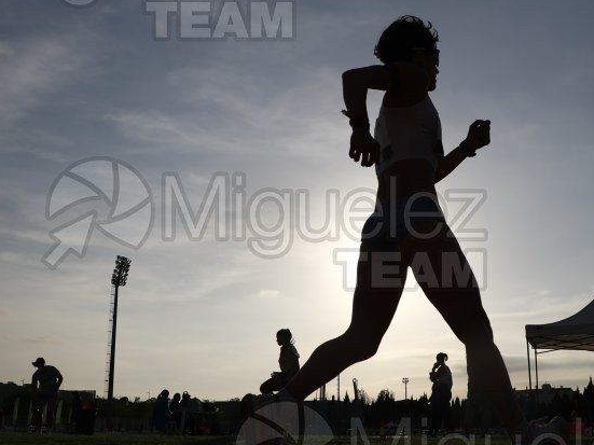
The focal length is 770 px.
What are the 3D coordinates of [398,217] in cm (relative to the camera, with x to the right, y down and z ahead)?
(49, -3, 374)

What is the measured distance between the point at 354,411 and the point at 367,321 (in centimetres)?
2290

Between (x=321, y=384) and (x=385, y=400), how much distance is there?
2554 cm

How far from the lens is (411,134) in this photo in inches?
155

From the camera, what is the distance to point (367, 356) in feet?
12.3

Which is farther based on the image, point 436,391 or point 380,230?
point 436,391

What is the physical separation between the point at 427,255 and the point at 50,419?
1729 centimetres

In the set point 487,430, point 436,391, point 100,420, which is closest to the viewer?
point 436,391

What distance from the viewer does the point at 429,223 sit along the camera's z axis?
12.2 feet

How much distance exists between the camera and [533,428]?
3.94 meters

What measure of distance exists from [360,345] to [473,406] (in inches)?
702

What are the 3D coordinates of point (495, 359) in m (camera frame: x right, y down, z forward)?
(0.98, 0.68, 3.86)

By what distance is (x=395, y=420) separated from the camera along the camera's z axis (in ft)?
89.0

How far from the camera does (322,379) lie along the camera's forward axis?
3.72 metres

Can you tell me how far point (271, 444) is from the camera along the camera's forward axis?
3.59 metres

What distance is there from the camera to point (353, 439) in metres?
9.93

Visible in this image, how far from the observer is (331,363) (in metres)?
3.73

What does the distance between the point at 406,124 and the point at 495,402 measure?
1467mm

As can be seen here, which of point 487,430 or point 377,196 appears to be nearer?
point 377,196

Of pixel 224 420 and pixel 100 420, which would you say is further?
pixel 100 420

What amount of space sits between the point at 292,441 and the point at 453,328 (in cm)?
585

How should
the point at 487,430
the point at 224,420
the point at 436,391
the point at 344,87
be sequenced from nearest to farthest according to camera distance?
the point at 344,87 < the point at 436,391 < the point at 487,430 < the point at 224,420

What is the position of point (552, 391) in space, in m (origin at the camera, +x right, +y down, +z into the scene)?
(9.77, 6.48, 29.87)
